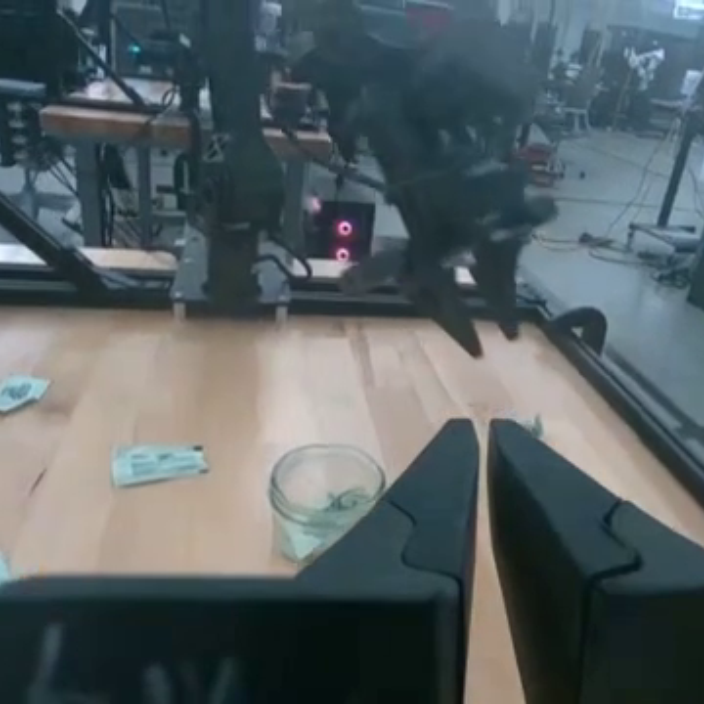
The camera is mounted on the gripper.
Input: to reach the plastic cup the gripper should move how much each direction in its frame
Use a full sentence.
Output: The hand-frame displacement from the fingertips to the plastic cup is 6.9 cm to the left, 16.5 cm down and 25.5 cm forward.
